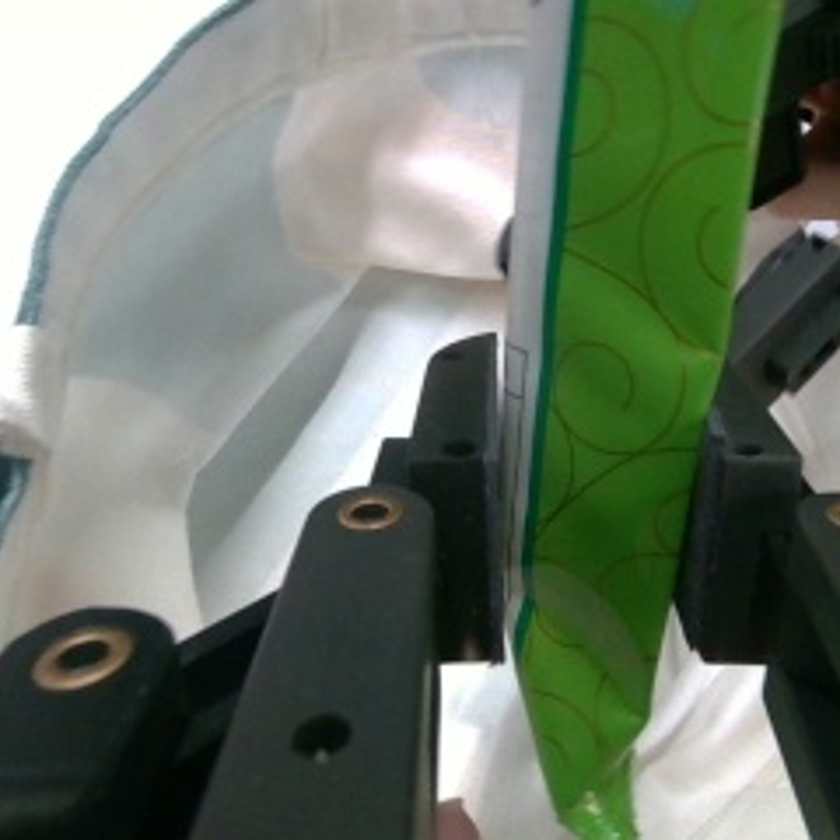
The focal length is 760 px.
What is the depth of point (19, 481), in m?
0.105
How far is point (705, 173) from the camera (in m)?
0.077
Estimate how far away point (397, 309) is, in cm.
30.5
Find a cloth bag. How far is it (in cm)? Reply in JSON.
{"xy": [281, 208], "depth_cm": 26.3}
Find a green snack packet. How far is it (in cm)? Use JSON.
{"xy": [649, 82], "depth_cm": 7.4}
